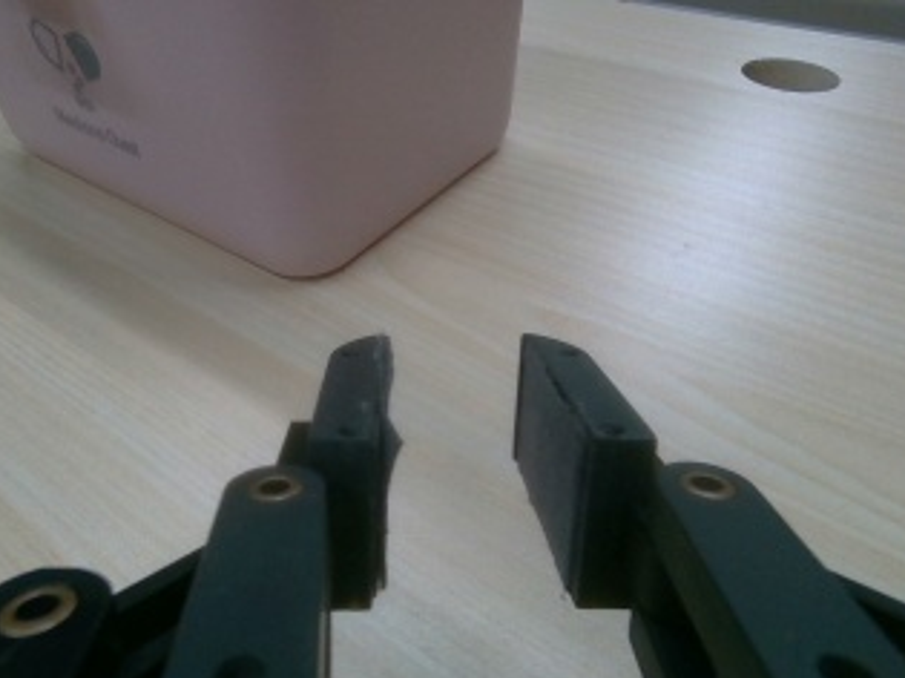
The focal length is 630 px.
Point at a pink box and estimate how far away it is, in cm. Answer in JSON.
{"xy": [280, 119], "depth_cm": 18.7}
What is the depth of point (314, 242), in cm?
21.7
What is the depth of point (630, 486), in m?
0.072
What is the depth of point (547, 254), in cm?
23.2
